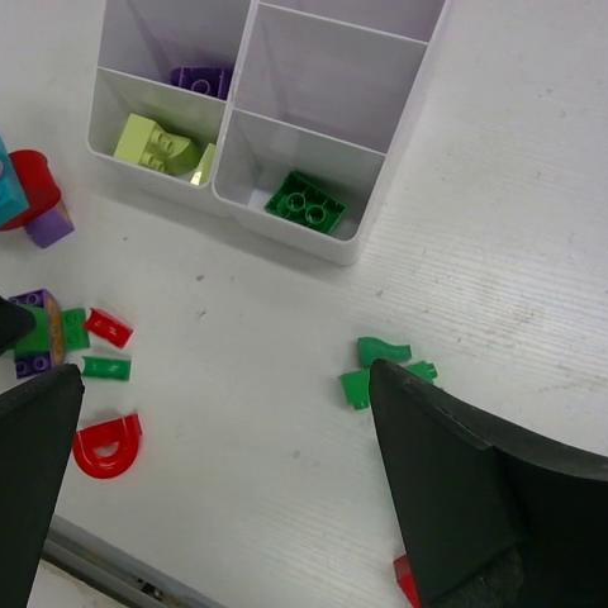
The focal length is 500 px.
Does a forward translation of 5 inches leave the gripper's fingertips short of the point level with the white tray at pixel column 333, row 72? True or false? true
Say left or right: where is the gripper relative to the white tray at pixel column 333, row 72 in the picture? left
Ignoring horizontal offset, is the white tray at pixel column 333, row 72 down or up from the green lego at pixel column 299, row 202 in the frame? up
